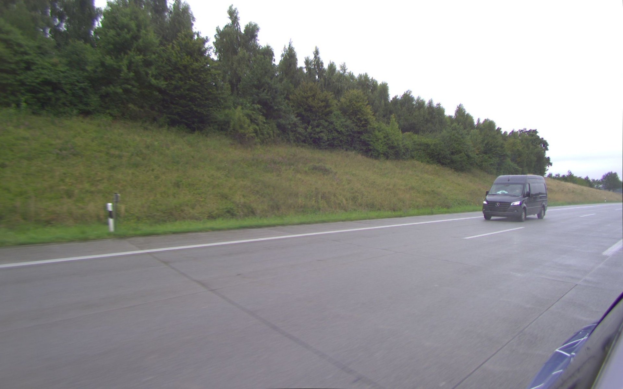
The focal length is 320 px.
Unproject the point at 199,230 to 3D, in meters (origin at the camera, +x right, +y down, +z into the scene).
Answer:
(-3.87, 1.37, 11.58)

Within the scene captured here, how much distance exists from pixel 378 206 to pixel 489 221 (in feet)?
27.3

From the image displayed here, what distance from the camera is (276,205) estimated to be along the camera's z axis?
18945 mm

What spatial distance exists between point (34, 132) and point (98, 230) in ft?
36.1

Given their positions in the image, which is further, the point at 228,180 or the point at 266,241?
the point at 228,180

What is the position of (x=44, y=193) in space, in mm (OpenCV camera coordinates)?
(-10581, 92, 12971)

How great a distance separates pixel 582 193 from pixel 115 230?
10043 cm

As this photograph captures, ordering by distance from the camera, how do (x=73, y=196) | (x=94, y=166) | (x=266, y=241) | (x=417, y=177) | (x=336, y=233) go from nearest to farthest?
(x=266, y=241) < (x=336, y=233) < (x=73, y=196) < (x=94, y=166) < (x=417, y=177)

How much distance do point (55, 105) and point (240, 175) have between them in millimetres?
11967

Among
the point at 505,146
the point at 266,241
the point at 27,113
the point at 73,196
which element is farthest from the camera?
the point at 505,146

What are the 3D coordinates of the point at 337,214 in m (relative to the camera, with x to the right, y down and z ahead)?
(1.88, 1.42, 20.28)

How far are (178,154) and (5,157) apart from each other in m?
8.34

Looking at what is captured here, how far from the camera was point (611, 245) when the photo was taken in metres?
9.17

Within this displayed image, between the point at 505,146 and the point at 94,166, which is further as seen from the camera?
the point at 505,146

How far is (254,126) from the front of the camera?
28.8 metres

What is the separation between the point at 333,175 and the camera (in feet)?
87.6

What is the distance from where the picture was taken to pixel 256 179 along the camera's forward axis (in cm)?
2163

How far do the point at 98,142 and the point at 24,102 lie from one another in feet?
19.2

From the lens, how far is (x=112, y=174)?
1601 centimetres

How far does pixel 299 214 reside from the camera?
62.5ft

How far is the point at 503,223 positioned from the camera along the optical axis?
15431 millimetres

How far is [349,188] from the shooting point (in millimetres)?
24790

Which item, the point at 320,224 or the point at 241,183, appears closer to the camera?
the point at 320,224
